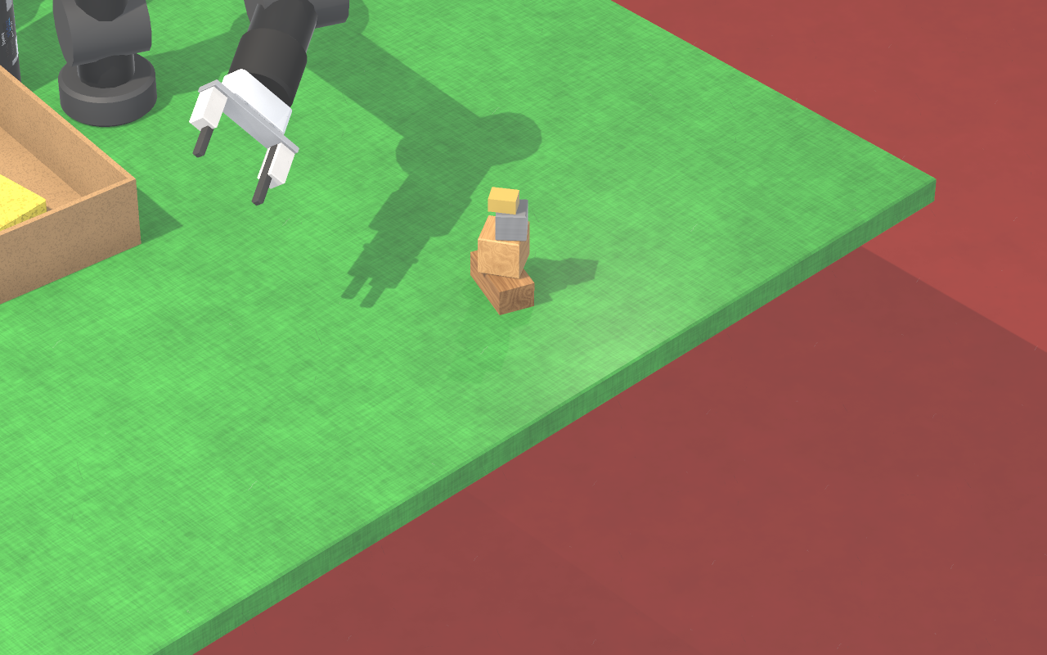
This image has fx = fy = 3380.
<question>Given the block located at column 513, row 223 and the spot at column 919, row 343, return the one farther from the camera.</question>
<answer>The spot at column 919, row 343.</answer>
<question>Please tell me the depth of the spot at column 3, row 240 as seen from the camera. [m]</question>
<answer>3.09m.</answer>
<question>How far away from the viewer does the spot at column 51, row 226 sit? [m]</question>
<answer>3.12m.</answer>
<question>How far from the spot at column 66, row 153 is the block located at column 513, row 223? [m]</question>
<answer>0.46m.</answer>
<question>I'd like the distance from the camera to the spot at column 142, row 61. [m]</question>
<answer>3.38m.</answer>
<question>What's the range from the camera to the spot at column 66, row 153? [m]</question>
<answer>3.24m.</answer>
